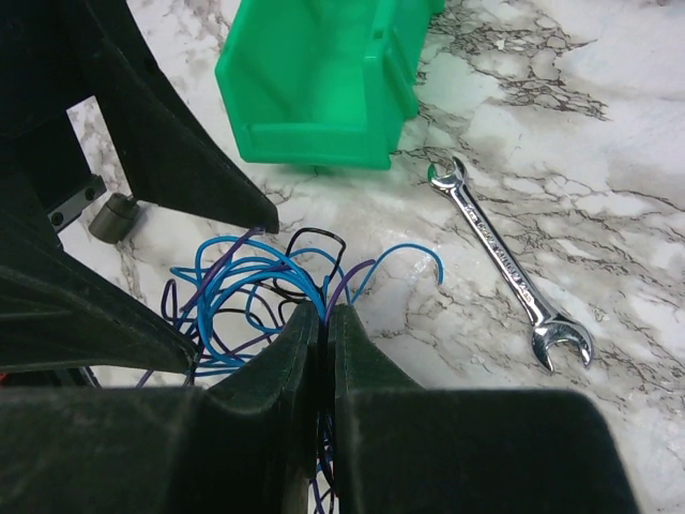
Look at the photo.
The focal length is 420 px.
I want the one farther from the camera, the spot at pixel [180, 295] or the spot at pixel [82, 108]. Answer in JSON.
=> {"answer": "spot at pixel [82, 108]"}
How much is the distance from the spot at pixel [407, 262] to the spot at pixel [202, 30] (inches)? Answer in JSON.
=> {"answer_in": 13.6}
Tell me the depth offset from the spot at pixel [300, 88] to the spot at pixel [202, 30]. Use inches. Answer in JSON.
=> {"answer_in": 3.7}
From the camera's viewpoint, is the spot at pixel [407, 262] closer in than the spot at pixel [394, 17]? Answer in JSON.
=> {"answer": false}
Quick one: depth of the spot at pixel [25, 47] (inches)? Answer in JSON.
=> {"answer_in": 5.6}
